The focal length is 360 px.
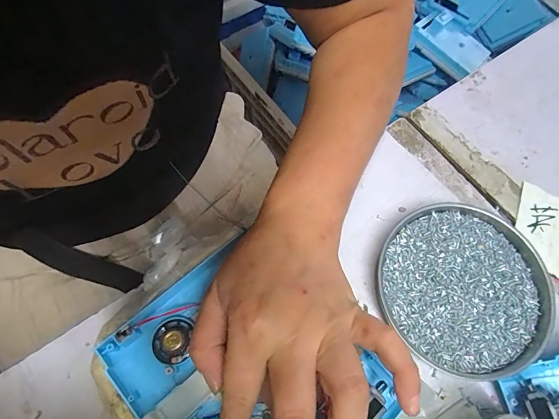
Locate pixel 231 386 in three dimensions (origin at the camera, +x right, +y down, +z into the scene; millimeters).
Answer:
(-25, 94, 191)

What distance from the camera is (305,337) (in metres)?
0.181

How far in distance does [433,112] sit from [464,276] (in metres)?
0.174

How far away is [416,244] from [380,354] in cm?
13.8

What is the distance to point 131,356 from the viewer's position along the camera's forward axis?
0.245m

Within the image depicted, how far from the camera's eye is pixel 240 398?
0.190 m

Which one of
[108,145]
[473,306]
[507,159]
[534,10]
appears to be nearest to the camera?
[108,145]

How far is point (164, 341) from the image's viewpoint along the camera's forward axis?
240 millimetres

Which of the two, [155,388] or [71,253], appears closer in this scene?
[155,388]

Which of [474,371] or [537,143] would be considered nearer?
[474,371]

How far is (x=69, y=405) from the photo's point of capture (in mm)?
264

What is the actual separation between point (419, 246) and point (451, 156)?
108 millimetres

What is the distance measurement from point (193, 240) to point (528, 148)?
1.108 feet

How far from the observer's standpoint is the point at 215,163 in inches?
16.08

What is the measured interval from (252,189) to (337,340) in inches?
10.96

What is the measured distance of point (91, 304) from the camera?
1.169 feet

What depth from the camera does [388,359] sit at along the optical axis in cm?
18.1

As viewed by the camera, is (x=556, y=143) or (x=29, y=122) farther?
(x=556, y=143)

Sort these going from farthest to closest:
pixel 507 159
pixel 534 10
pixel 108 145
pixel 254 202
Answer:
pixel 534 10, pixel 254 202, pixel 507 159, pixel 108 145

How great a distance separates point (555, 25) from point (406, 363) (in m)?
0.496

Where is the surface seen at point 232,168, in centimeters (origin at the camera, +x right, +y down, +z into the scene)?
(-5.4, -4.8, 42.9)

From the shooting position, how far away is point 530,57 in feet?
1.352

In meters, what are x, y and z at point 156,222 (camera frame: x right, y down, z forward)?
(-0.119, 0.013, 0.364)
